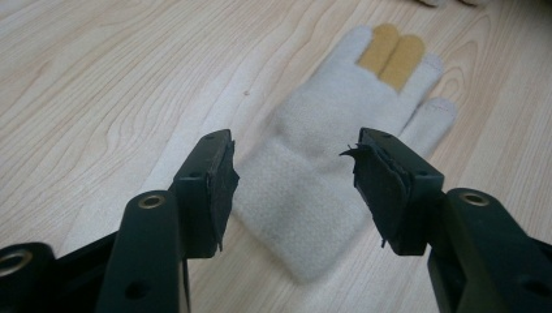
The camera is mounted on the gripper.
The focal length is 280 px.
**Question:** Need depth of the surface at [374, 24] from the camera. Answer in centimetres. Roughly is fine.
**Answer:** 24 centimetres

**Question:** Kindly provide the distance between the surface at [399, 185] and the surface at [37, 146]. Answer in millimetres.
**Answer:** 202 millimetres

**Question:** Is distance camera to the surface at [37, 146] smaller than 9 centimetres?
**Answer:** no

